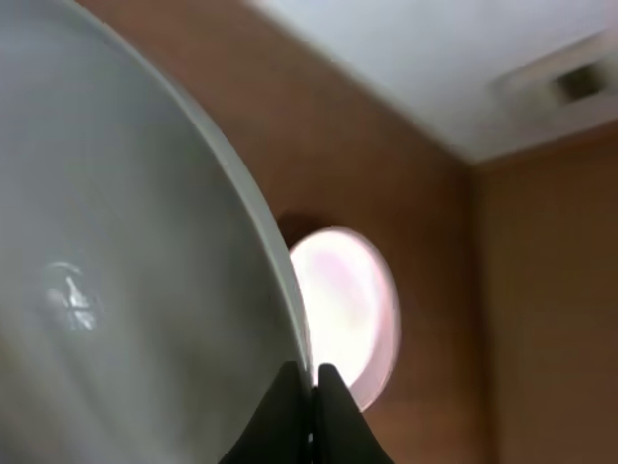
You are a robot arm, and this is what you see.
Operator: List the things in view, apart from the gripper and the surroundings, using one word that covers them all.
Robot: dishes
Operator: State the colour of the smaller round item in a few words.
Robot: white with a pink tint
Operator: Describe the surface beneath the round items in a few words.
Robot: a plain brown surface
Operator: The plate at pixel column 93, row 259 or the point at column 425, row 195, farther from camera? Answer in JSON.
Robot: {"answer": "point at column 425, row 195"}
